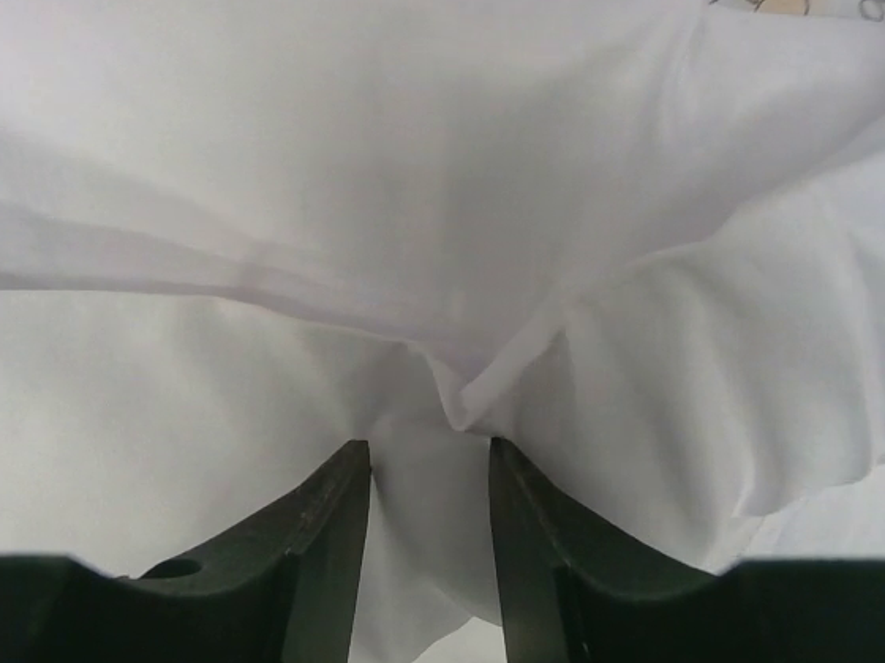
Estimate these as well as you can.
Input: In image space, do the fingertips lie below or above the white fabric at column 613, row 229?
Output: below
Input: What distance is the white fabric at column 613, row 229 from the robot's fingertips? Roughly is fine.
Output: 7 centimetres
